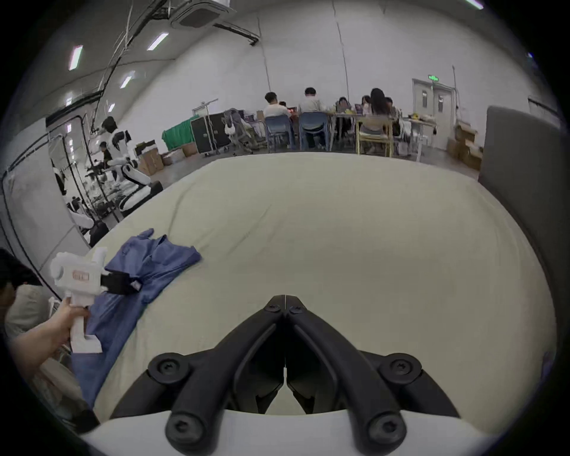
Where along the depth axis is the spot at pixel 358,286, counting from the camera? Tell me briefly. The spot at pixel 358,286 appears at a camera distance of 262mm.
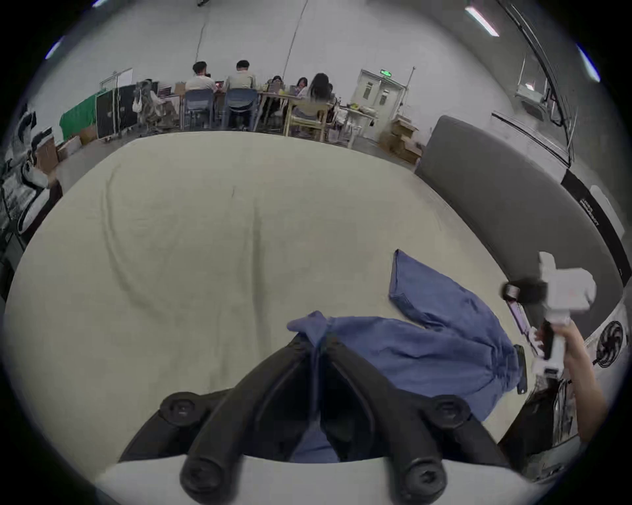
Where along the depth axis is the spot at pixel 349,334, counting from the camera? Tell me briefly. The spot at pixel 349,334 appears at a camera distance of 188mm.
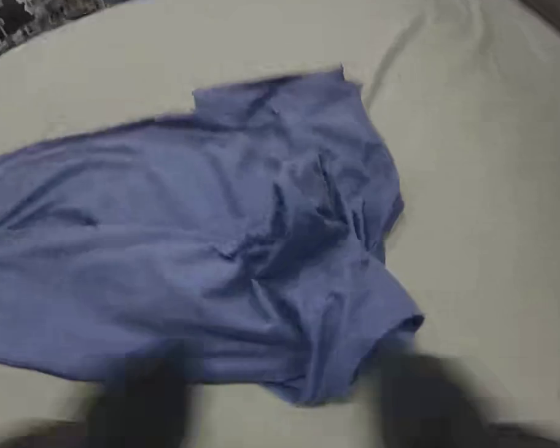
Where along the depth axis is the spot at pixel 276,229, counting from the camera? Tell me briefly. The spot at pixel 276,229 appears at a camera distance of 290mm.
